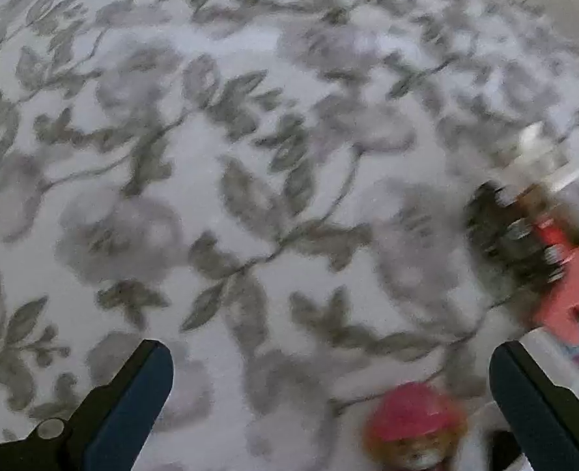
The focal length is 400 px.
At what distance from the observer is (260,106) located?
0.245 m

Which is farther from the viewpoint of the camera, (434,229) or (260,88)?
(260,88)

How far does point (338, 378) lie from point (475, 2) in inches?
14.91

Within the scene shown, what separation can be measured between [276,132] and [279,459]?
0.182 metres

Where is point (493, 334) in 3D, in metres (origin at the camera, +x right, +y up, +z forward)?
(0.115, -0.057, 0.201)

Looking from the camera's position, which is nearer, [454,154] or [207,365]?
[207,365]

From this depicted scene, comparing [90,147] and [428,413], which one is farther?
[90,147]

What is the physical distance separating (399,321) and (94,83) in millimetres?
249

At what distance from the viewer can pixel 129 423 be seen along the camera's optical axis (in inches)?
3.22

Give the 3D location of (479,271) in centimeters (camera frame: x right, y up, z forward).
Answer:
(11.1, -2.1, 21.5)

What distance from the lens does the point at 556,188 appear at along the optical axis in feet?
0.686

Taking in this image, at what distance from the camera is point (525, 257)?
19.4cm

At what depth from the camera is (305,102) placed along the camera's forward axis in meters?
0.250

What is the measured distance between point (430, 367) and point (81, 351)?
0.181m

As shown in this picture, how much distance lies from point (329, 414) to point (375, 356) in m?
0.038

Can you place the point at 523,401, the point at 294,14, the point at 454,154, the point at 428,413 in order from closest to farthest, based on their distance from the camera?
the point at 523,401, the point at 428,413, the point at 454,154, the point at 294,14

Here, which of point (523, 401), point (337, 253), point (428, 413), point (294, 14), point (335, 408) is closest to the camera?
point (523, 401)

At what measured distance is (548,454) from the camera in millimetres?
65

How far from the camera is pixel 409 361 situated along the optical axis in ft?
0.630

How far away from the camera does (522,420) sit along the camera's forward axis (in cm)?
7.9

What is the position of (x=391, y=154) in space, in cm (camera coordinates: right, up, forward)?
(6.3, 5.1, 24.1)

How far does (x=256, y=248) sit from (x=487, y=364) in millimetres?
142

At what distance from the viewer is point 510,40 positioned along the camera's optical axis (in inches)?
12.20
